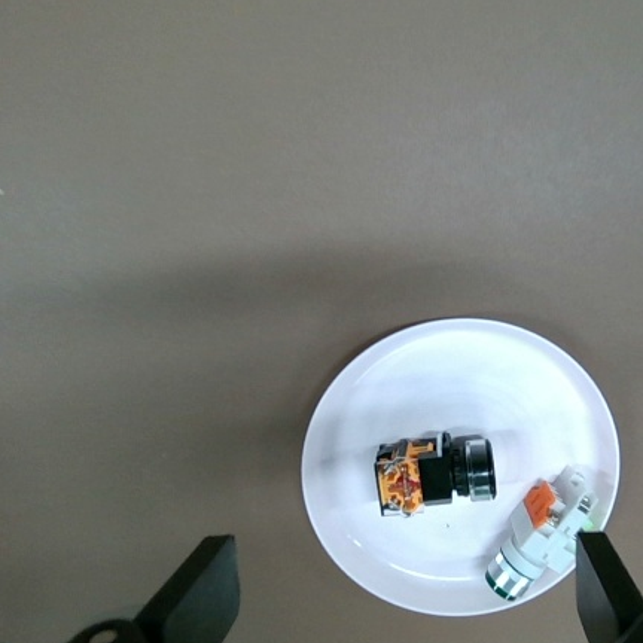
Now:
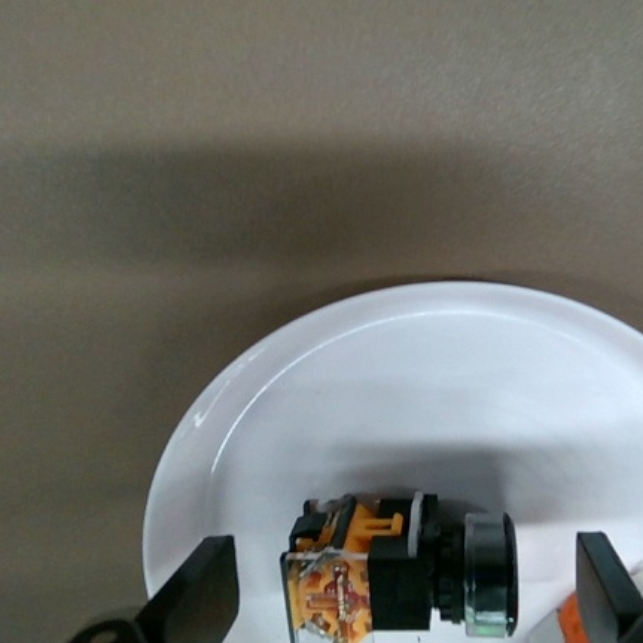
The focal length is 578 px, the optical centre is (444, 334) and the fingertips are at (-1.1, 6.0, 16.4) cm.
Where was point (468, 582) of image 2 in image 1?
[469, 472]
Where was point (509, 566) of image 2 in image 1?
[489, 462]
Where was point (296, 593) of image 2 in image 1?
[383, 483]
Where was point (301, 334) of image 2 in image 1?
[377, 351]
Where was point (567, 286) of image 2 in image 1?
[507, 316]
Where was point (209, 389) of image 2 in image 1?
[333, 383]
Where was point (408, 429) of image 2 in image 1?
[432, 398]
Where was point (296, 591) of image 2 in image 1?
[383, 482]
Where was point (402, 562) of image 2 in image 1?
[435, 459]
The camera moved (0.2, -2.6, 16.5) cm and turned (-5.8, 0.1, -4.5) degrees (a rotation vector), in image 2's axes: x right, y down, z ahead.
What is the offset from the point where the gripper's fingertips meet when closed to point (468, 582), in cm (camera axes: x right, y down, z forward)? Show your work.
In image 1: (469, 472)
Lens distortion: small
With the camera's turn undone = (469, 472) rotated by (5.8, -0.1, 4.5) degrees = (459, 413)
Shift in y = 413 - 582 = -169 px
Pixels from centre = 413 - 334 = 79 px
Depth = (focal length * move down - pixels from centre * move ahead) / shift = (578 * (-2.6) - 79 * 16.5) / (-169) = (-1502.8 - 1303.5) / (-169) = -2806.3 / (-169) = 16.6 cm
Right of the camera = (x - centre x) * depth / focal length = (468 - 444) * 16.6 / 578 = 0.7 cm
Down from the camera = (y - centre y) * depth / focal length = (582 - 334) * 16.6 / 578 = 7.1 cm
From the fingertips = (right, down, depth) - fingertips = (0.7, 7.1, 16.6) - (-1.1, 6.0, 16.4) = (1.8, 1.1, 0.2) cm
Would closing now pinch that exact spot? maybe
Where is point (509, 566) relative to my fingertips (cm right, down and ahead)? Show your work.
In image 1: (489, 462)
Lens distortion: small
With the camera's turn undone = (489, 462) rotated by (5.8, -0.1, 4.5) degrees = (479, 405)
Shift in y = 405 - 566 = -161 px
Pixels from centre = 405 - 334 = 71 px
Depth = (focal length * move down - pixels from centre * move ahead) / shift = (578 * (-2.6) - 71 * 16.5) / (-161) = (-1502.8 - 1171.5) / (-161) = -2674.3 / (-161) = 16.6 cm
Right of the camera = (x - centre x) * depth / focal length = (509 - 444) * 16.6 / 578 = 1.9 cm
Down from the camera = (y - centre y) * depth / focal length = (566 - 334) * 16.6 / 578 = 6.7 cm
From the fingertips = (right, down, depth) - fingertips = (1.9, 6.7, 16.6) - (-1.1, 6.0, 16.4) = (3.0, 0.7, 0.2) cm
Would closing now pinch that exact spot? maybe
